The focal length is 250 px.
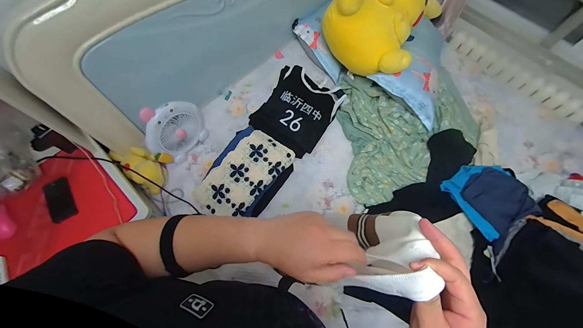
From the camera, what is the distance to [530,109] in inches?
57.01

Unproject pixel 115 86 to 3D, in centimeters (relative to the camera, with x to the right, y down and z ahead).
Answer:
(-70.7, -31.4, 101.2)

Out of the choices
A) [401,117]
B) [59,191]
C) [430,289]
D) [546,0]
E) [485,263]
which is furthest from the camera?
[546,0]

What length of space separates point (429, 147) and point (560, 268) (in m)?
0.615

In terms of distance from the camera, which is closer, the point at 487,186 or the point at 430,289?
the point at 430,289

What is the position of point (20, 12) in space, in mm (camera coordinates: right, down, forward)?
(-715, -399, 663)

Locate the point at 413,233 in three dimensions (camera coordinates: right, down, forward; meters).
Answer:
(0.156, 0.089, 0.320)

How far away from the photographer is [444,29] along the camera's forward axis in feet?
5.206

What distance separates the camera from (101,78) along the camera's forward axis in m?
0.928

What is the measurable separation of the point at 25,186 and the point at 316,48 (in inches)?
53.92

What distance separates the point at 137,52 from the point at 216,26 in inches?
14.29

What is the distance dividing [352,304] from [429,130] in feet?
2.938

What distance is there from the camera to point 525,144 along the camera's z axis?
1347mm

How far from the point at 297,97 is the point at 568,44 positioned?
1570 millimetres

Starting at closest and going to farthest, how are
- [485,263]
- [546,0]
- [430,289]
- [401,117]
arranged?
[430,289] → [485,263] → [401,117] → [546,0]

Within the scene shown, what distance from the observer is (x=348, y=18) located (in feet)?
3.616

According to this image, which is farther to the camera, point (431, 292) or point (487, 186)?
point (487, 186)

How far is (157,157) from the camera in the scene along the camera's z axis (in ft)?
3.582

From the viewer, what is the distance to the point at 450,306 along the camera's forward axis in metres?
0.260

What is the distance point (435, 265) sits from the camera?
0.871ft

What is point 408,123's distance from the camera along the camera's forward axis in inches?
49.31

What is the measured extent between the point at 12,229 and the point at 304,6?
60.80 inches

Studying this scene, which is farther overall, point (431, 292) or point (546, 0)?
point (546, 0)
